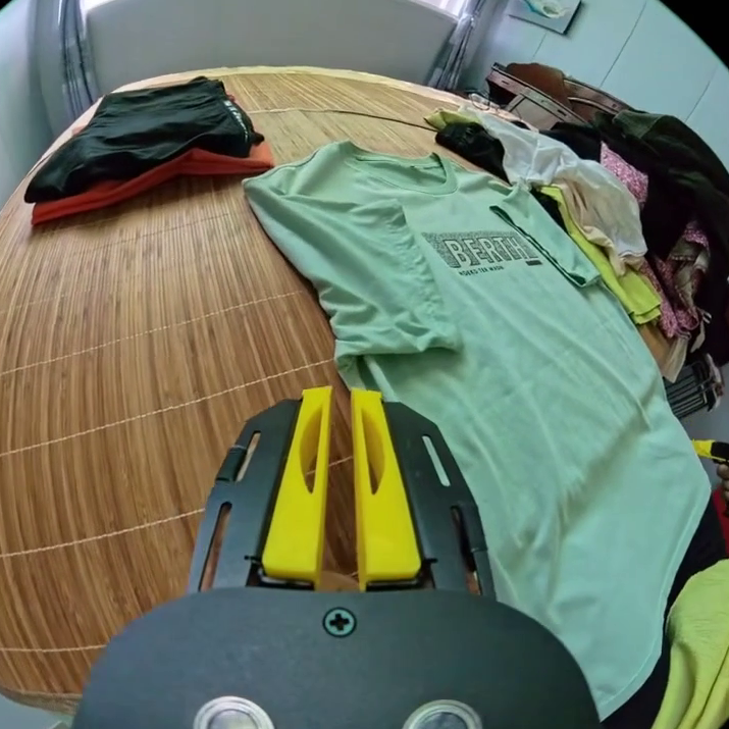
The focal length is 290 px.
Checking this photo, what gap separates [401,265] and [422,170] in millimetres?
243

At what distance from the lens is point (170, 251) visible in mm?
211

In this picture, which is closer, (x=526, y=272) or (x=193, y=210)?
(x=193, y=210)

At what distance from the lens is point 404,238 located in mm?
278

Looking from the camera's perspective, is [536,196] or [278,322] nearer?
[278,322]

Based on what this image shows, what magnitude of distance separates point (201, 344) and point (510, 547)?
10.41 inches

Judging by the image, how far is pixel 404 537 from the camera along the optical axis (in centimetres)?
6.5

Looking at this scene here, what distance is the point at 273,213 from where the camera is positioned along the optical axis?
0.25 m

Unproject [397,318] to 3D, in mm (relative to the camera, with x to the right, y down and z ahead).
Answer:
(25, -35, 216)

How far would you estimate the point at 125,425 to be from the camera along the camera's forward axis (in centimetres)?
13.6

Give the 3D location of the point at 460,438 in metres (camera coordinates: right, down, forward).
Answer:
(0.069, 0.051, 0.194)

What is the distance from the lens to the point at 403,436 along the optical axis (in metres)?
0.10

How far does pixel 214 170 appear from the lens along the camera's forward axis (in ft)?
0.88

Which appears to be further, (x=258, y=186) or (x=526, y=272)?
(x=526, y=272)

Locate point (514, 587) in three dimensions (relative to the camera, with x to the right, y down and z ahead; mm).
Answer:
(113, 154, 151)

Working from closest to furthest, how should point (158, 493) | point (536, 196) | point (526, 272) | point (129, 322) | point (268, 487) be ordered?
1. point (268, 487)
2. point (158, 493)
3. point (129, 322)
4. point (526, 272)
5. point (536, 196)

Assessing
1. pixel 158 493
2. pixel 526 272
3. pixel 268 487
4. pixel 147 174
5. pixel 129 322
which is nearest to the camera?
pixel 268 487

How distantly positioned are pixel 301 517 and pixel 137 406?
150 mm

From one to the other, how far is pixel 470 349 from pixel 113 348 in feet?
0.91

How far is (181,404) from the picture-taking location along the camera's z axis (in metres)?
0.16

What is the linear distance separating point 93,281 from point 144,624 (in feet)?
0.88

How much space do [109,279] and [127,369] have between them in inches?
3.88

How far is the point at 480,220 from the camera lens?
0.36 meters
